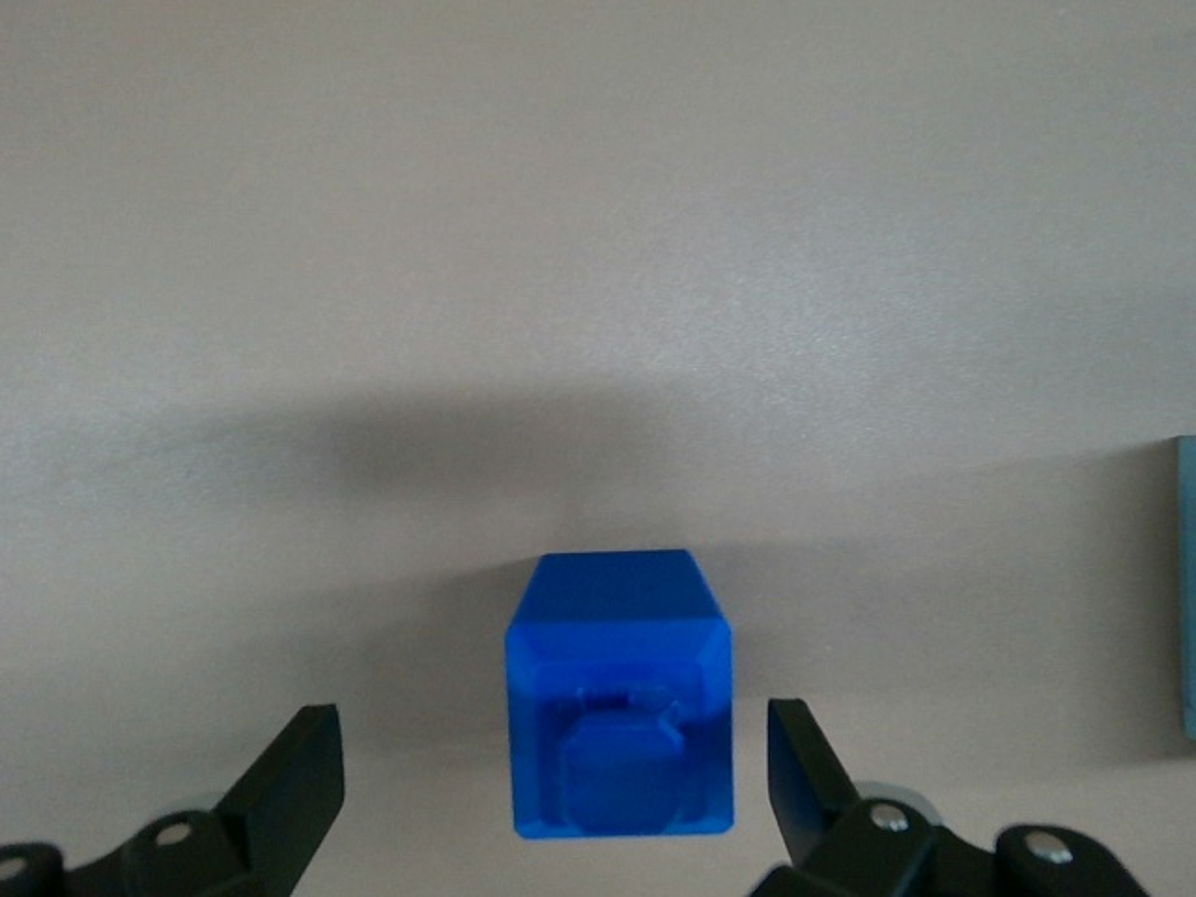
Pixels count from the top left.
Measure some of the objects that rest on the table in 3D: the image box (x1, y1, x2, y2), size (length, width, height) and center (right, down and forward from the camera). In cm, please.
- blue plastic block: [506, 549, 733, 839]; [4.5, 4.5, 8.3]; [0.5, 5.3, 17.2] cm

